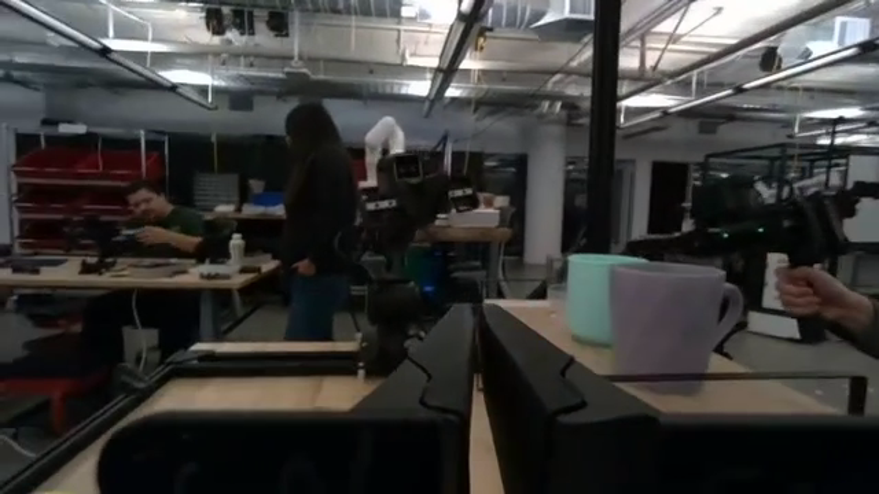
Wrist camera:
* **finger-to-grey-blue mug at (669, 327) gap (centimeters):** 29.7
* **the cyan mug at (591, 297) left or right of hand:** right
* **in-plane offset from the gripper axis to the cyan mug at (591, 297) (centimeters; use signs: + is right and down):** (14.8, 15.3)
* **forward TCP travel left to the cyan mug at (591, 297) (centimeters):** 33.5
